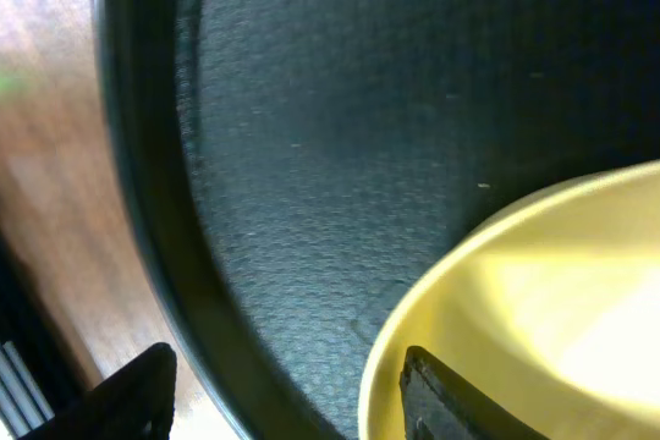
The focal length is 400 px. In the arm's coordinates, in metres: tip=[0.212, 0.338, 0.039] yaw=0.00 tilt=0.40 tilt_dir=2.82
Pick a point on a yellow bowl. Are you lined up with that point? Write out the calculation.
Yellow bowl: pixel (560, 304)
Going straight down, the gripper lands at: (336, 282)
Error right in the picture ≈ 0.063 m
Error up in the picture ≈ 0.009 m (measured in the arm's xy plane; from this camera angle, the point appears below the landing spot)
Picture right, in the arm's axes = (cos(yaw), sin(yaw)) = (cos(0.00), sin(0.00)) = (1.000, 0.000)
Picture up, in the arm's axes = (-sin(yaw), cos(yaw)) = (0.000, 1.000)
Move = error right × picture right + error up × picture up = 0.063 × (1.000, 0.000) + 0.009 × (0.000, 1.000) = (0.063, 0.009) m
New position = tip + move = (0.212, 0.338) + (0.063, 0.009) = (0.275, 0.347) m
Length of the move = √(0.063² + 0.009²) = 0.064 m
Lined up (within 0.02 m)? 0.064 ≥ 0.02, so no
